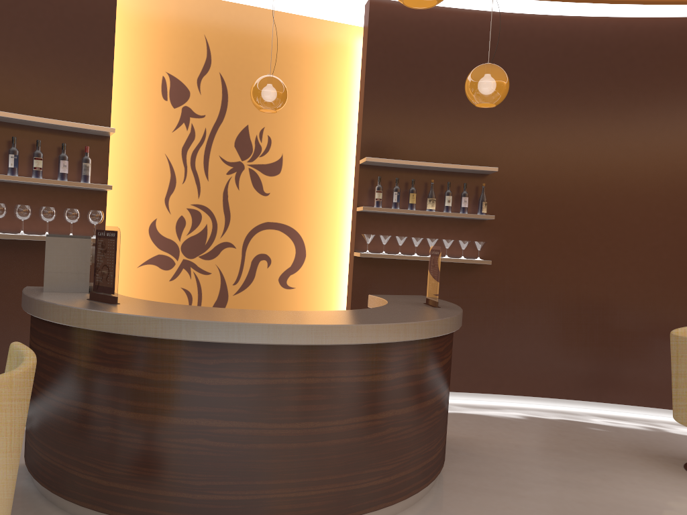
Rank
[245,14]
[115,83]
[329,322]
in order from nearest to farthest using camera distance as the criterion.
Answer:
[329,322] < [115,83] < [245,14]

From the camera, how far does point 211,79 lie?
5.86m

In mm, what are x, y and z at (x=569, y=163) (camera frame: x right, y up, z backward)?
(2179, 903, -5741)

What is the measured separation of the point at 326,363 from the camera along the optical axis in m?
2.96

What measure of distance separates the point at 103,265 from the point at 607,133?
4.72 meters

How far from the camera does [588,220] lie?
5.74 m

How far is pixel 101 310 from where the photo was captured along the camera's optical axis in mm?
2894

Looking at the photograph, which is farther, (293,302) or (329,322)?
(293,302)

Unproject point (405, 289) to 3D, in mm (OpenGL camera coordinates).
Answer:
(598, -307, -5731)

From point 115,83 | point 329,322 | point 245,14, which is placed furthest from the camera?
point 245,14

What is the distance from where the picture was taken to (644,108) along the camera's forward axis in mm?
5648

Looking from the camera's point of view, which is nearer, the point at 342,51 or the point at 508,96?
the point at 508,96

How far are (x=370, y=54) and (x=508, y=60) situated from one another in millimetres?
1354

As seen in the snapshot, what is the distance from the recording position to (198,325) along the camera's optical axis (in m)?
2.78

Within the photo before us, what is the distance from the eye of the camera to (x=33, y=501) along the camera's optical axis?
3224mm

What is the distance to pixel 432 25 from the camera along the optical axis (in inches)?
223

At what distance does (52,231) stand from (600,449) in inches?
182

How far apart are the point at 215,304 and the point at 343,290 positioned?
1360 mm

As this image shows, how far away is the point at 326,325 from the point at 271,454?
679 mm

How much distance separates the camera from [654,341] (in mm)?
5667

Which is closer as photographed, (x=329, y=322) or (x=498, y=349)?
(x=329, y=322)

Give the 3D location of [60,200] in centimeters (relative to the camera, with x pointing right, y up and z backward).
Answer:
(-223, 45, -469)

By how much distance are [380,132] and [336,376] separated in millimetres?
3215
